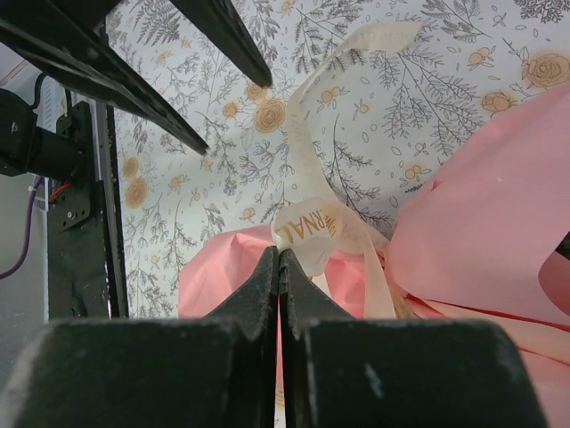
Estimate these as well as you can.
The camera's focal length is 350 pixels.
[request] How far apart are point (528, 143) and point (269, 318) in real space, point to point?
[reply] Around 0.155m.
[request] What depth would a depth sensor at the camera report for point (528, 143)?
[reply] That's 0.161m.
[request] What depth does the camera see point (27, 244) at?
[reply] Looks like 0.525m.
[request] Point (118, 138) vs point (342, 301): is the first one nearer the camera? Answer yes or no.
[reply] no
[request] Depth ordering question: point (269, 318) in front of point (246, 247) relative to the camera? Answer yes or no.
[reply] yes
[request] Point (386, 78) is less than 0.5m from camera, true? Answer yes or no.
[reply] yes
